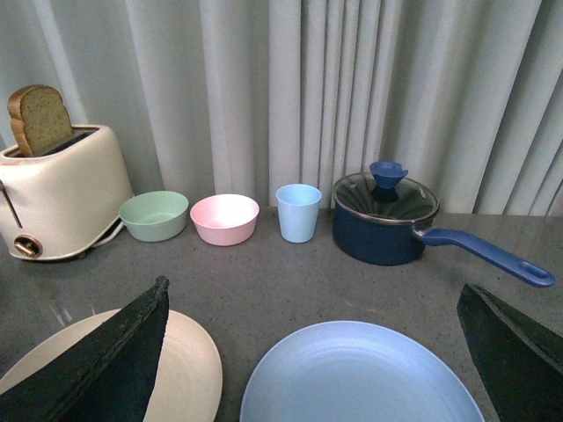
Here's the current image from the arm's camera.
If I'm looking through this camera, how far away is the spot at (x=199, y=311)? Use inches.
Close to 18.2 in.

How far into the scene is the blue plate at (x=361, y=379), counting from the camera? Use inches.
About 14.7 in.

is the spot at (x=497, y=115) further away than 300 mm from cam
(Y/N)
Y

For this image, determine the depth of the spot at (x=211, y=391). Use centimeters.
That's 34.3 cm.

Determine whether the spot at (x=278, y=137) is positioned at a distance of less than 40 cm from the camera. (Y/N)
N

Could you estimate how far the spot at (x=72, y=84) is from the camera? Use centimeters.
Around 59.6 cm.

